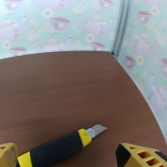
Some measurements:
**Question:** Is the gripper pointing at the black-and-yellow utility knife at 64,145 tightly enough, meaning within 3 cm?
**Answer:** no

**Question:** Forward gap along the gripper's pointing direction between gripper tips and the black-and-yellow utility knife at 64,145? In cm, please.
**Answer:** 5.1 cm

